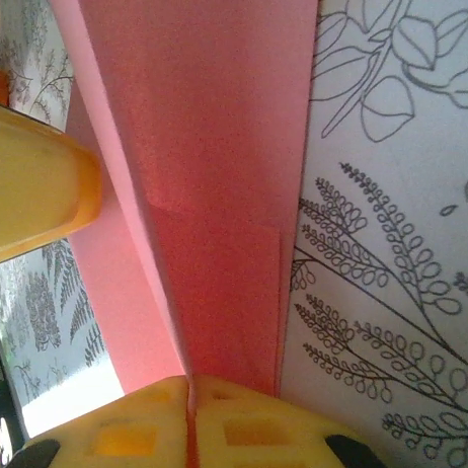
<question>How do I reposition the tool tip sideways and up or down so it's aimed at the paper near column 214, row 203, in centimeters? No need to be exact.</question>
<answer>Right: 1 centimetre, up: 4 centimetres</answer>
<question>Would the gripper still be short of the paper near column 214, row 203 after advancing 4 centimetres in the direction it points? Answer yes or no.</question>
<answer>No</answer>
